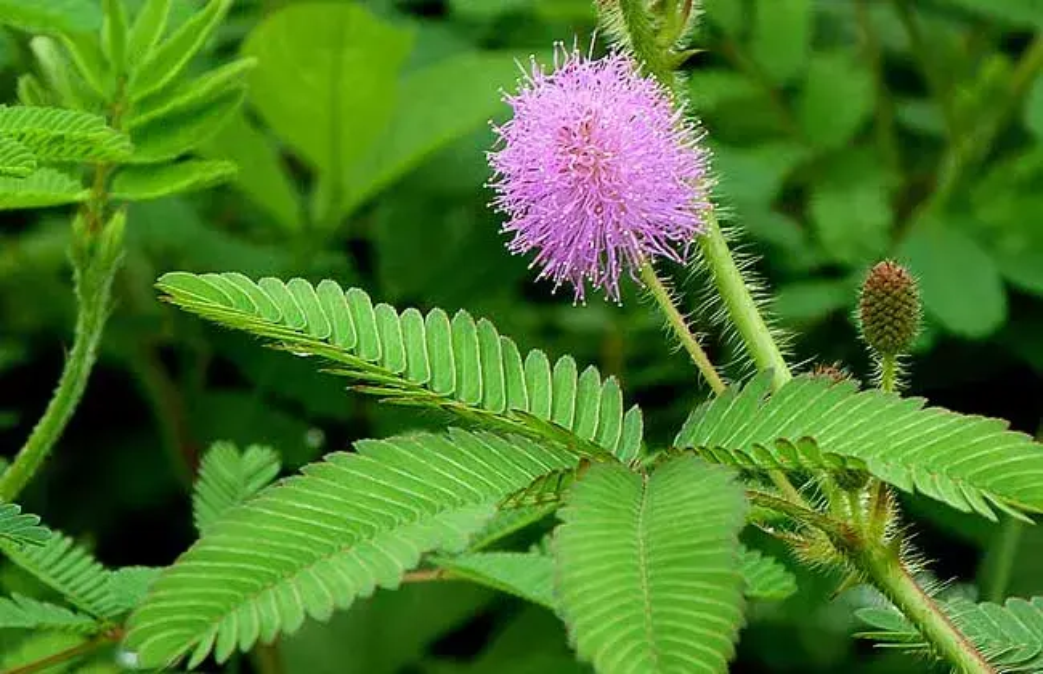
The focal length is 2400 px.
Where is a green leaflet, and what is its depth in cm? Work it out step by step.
Position in the image: (422, 358)
Endpoints: (162, 276), (639, 426)
Size in pixels = sqrt((639 - 162)**2 + (426 - 276)**2) = 500 px
Actual size ~ 3.8 cm
Distance from the camera = focal length * actual size / size in pixels = 2400 * 3.8 / 500 = 18.2 cm
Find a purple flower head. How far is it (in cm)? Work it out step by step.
Position in the image: (599, 174)
Endpoints: (564, 52), (618, 299)
Size in pixels = sqrt((618 - 564)**2 + (299 - 52)**2) = 253 px
Actual size ~ 2.1 cm
Distance from the camera = focal length * actual size / size in pixels = 2400 * 2.1 / 253 = 19.9 cm
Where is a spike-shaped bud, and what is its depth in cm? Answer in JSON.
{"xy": [889, 308], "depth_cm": 19.7}
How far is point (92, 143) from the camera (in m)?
0.207
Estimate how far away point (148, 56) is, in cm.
23.5
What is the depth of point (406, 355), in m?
0.185
